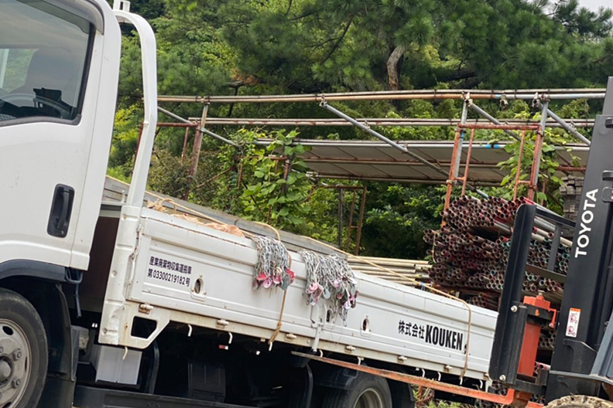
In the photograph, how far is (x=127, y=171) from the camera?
17.9 metres

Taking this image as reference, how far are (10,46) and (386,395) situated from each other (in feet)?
15.7

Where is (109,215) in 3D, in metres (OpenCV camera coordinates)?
(-1.23, 0.08, 6.40)

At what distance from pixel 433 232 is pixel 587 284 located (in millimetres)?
7173

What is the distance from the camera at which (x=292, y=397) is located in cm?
834

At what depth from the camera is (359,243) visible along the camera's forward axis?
917 inches

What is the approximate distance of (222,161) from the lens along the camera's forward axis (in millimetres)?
21225

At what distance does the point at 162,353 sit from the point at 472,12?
554 inches

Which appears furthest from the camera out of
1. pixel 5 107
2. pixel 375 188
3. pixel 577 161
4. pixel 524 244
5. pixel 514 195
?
pixel 375 188

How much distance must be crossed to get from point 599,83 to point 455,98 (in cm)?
653

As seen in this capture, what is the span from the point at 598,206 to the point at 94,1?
3.43 meters

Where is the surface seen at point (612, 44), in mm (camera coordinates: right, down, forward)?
(5817, -3043, 19747)

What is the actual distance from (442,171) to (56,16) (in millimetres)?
14258

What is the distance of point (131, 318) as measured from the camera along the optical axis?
20.3ft

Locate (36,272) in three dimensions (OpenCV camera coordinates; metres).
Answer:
(-1.55, 0.39, 5.87)

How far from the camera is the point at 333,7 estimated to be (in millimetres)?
19421

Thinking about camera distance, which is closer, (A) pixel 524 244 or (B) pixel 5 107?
(B) pixel 5 107

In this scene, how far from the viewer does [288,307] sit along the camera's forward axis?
7.37 meters

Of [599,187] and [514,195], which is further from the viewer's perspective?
[514,195]

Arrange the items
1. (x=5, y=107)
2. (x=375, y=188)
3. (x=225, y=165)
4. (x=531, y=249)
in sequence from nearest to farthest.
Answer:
(x=5, y=107) → (x=531, y=249) → (x=225, y=165) → (x=375, y=188)

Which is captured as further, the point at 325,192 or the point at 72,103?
the point at 325,192

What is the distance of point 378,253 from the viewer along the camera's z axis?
82.8ft

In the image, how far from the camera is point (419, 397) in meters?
11.1
